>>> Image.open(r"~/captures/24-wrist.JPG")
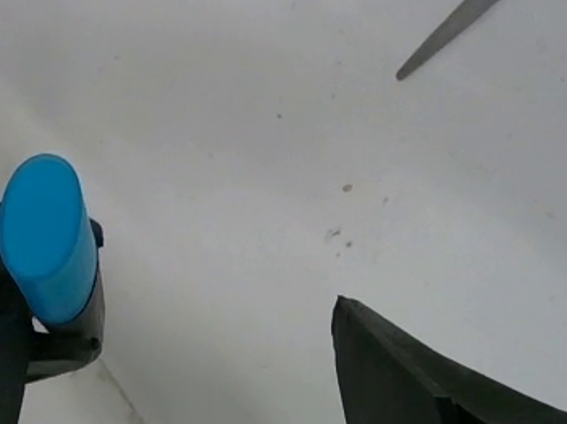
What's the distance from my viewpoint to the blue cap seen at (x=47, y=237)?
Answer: 11.4 cm
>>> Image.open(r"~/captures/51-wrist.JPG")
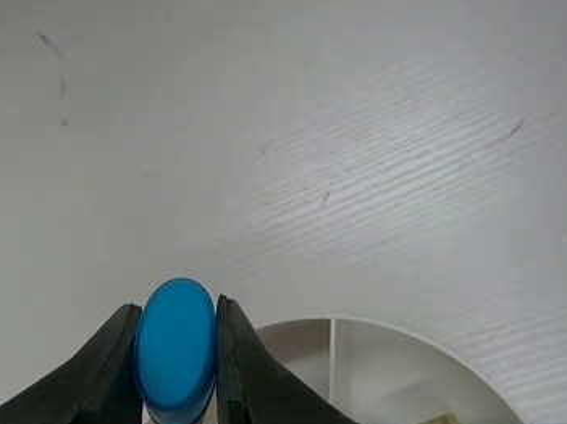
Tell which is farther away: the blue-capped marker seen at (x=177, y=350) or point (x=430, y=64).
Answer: point (x=430, y=64)
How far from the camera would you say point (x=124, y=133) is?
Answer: 34.6 cm
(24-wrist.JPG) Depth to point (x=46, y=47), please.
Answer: 56.1 cm
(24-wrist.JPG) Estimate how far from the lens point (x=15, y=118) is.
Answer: 56.5 cm
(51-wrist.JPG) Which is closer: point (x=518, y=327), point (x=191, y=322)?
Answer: point (x=191, y=322)
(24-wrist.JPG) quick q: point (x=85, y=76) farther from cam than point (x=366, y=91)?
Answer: yes
